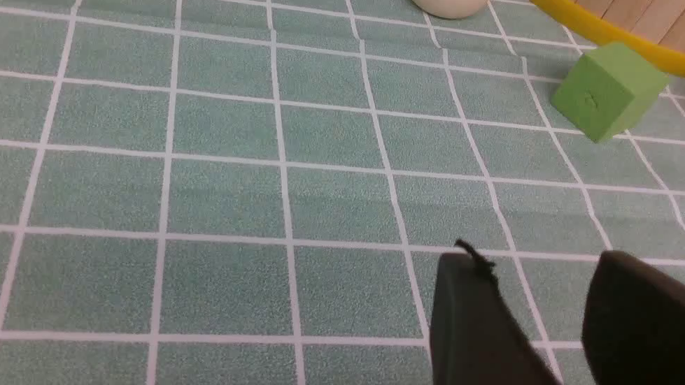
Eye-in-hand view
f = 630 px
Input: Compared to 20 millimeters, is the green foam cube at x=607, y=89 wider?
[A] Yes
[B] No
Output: A
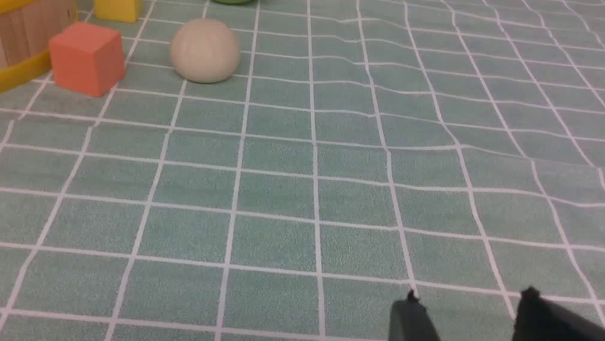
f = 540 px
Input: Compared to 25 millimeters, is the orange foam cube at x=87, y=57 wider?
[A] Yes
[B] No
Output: A
